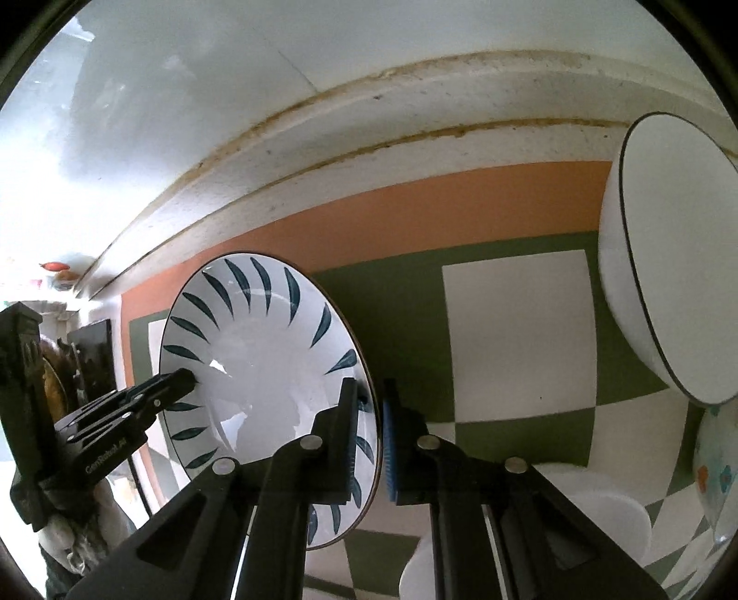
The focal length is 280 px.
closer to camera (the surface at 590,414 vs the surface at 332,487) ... surface at 332,487
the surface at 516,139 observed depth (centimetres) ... 12
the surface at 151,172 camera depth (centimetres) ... 14
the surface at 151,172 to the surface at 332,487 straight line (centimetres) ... 22
